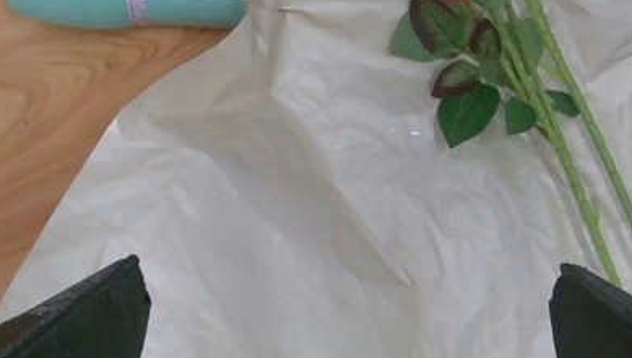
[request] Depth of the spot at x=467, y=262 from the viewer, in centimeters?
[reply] 35.2 centimeters.
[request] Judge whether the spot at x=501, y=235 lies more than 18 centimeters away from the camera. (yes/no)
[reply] Yes.
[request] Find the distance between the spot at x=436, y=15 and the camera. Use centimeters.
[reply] 34.9 centimeters.
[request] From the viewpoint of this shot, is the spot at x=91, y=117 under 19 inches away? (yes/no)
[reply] Yes.
